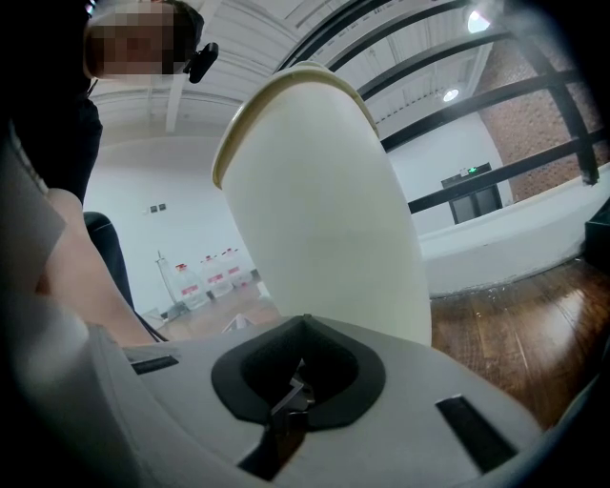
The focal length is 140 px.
sensor-to-pixel (318, 127) distance - 0.1 m.
pixel (187, 150) depth from viewpoint - 2.1 m.
pixel (222, 286) depth estimate - 1.9 m.
pixel (189, 207) camera depth - 2.0 m.
range to pixel (189, 136) - 2.1 m.
pixel (186, 152) depth (from camera) - 2.1 m.
distance pixel (187, 150) to pixel (222, 286) - 2.7 m.
